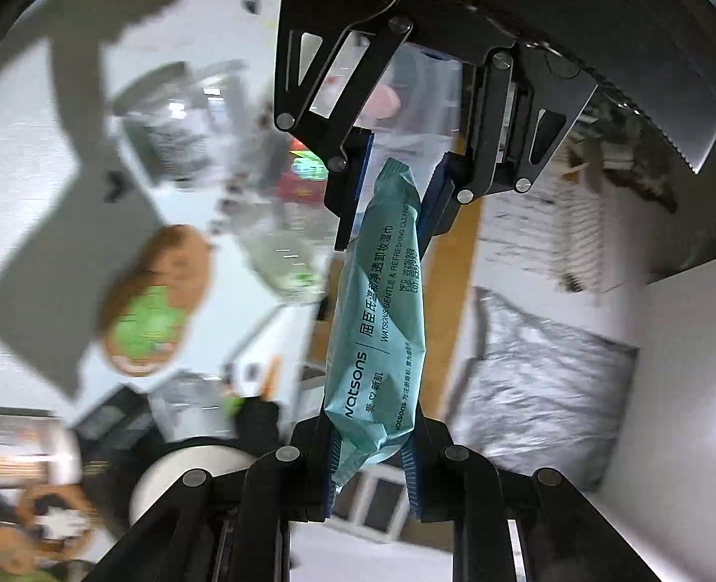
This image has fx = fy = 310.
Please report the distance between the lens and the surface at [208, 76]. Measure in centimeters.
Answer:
21.9 cm
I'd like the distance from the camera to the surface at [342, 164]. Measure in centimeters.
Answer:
11.6 cm
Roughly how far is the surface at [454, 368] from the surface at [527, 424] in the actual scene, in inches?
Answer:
15.3 in
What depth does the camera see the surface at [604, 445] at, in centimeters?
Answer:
88.2 cm
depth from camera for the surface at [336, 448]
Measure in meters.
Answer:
0.080 m
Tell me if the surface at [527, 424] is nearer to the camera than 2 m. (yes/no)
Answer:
Yes
